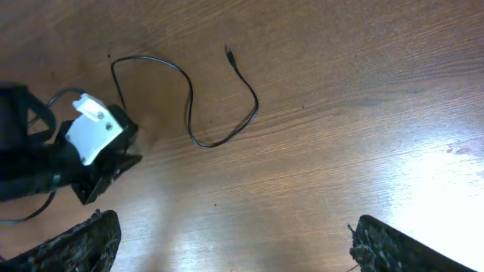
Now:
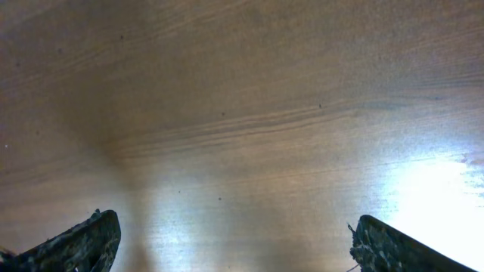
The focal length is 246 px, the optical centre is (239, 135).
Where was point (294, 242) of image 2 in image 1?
[291, 243]
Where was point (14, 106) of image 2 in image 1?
hidden
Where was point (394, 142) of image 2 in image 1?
[378, 137]
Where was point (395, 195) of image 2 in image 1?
[386, 190]
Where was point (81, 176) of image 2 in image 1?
hidden
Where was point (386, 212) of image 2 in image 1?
[378, 207]
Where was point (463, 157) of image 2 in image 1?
[449, 147]
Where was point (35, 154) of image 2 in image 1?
hidden
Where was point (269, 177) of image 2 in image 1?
[260, 181]
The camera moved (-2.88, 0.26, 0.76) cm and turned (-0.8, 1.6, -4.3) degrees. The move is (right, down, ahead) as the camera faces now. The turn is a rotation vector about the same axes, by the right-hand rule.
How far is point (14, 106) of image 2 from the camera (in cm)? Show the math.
In image 1: hidden, so can't triangulate
Depth: about 46.7 cm
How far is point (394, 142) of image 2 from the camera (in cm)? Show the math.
In image 1: (378, 137)
Lens distortion: small
Corrected for the turn = (378, 137) rotated by (0.8, -1.6, 4.3) degrees = (369, 144)
Shift in x = 369 - 394 = -25 px
Pixels from centre = 369 - 239 = 130 px
Depth = (focal length * move right - pixels from centre * move ahead) / shift = (246 * (-2.88) - 130 * 0.76) / (-25) = (-708.48 - 98.8) / (-25) = -807.28 / (-25) = 32.3 cm
